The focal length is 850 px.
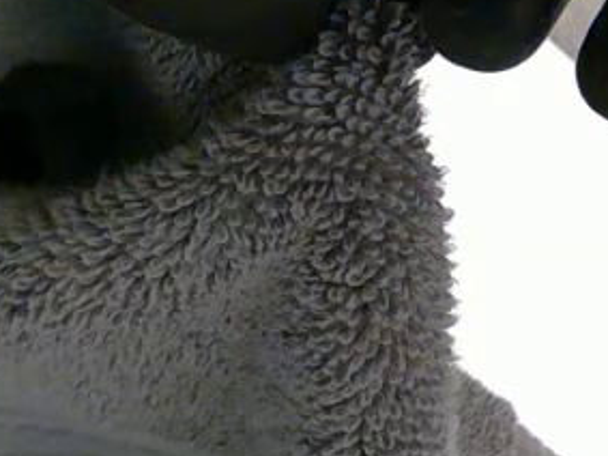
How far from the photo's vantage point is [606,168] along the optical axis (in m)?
0.541

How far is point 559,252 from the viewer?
0.462m

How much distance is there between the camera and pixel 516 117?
1.736ft

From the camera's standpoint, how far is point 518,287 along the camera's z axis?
0.428 meters
